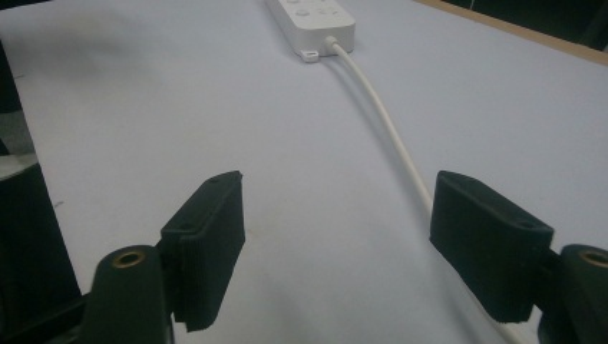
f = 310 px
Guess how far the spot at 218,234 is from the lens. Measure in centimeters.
7.6 cm.
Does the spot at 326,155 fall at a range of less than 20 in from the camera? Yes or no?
Yes.
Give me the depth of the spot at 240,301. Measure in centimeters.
15.3 cm.
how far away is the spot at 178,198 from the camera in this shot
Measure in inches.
7.8 in.
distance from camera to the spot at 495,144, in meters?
0.242 m.
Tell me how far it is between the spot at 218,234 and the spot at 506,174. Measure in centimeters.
21.9 cm.
